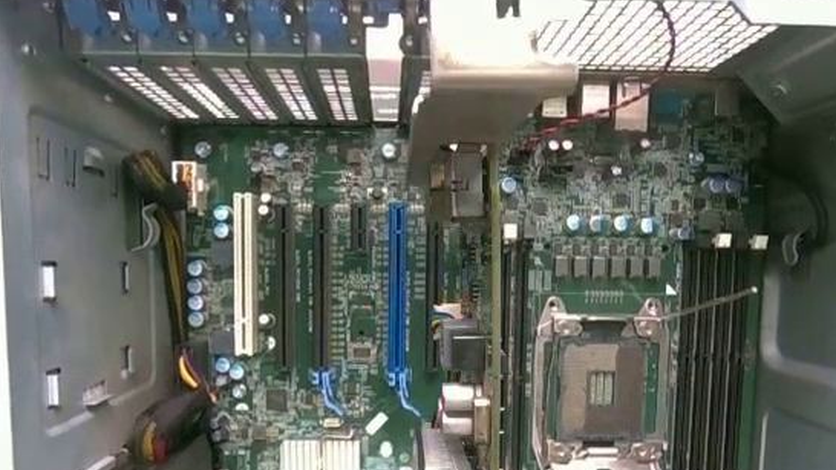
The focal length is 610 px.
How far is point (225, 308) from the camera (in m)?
0.333
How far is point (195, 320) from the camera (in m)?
0.325
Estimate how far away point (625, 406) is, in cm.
34.2
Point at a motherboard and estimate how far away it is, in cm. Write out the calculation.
Pixel: (340, 287)
Opposite edges: (188, 319), (756, 328)
Span in the image = √((756 − 188)² + (328 − 319)²) = 568 px
True span ≈ 31.8 cm
Depth = focal length × true span / span in the image = 610 × 31.8 / 568 = 34.2 cm
